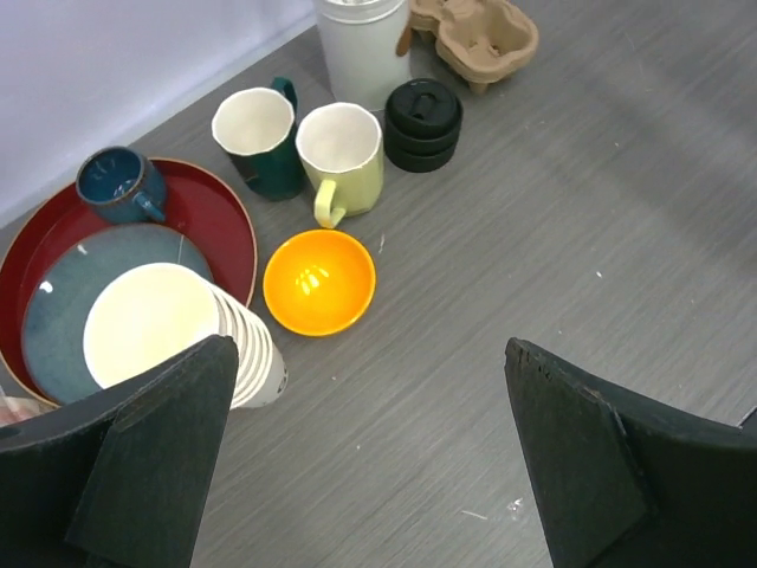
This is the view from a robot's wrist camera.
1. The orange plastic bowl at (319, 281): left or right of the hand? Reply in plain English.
The side of the gripper that the orange plastic bowl is on is the left.
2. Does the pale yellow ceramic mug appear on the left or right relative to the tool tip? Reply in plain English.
Compared with the jaws, the pale yellow ceramic mug is off to the left.
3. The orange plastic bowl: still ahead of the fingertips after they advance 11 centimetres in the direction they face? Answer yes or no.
Yes.
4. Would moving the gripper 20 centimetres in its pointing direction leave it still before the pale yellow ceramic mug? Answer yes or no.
Yes.
